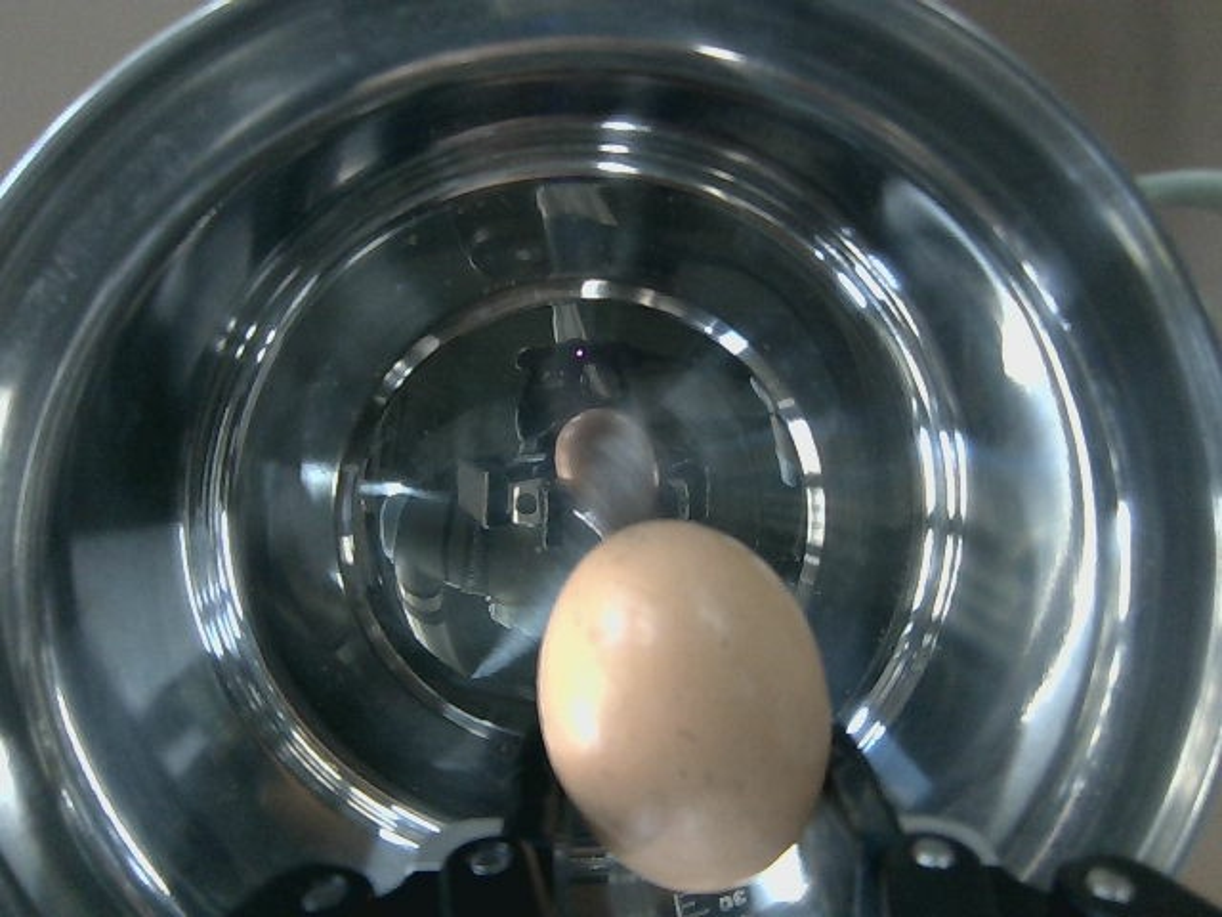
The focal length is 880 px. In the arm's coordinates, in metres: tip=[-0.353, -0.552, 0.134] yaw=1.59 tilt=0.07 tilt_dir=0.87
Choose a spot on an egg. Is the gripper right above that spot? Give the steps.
Egg: pixel (684, 711)
Going straight down, the gripper lands at: (684, 778)
Gap right in the image ≈ -0.004 m
Gap up in the image ≈ 0.027 m
Image right, in the arm's axes = (cos(yaw), sin(yaw)) = (cos(1.59), sin(1.59)) = (-0.019, 1.000)
Image up, in the arm's axes = (-sin(yaw), cos(yaw)) = (-1.000, -0.019)
Move = gap right · image right + gap up · image up = -0.004 · (-0.019, 1.000) + 0.027 · (-1.000, -0.019) = (-0.027, -0.005) m
New position = tip + move = (-0.353, -0.552) + (-0.027, -0.005) = (-0.380, -0.557) m
Length of the move = √((-0.027)² + (-0.005)²) = 0.027 m
Lined up (within 0.02 m)? 0.027 ≥ 0.02, so no
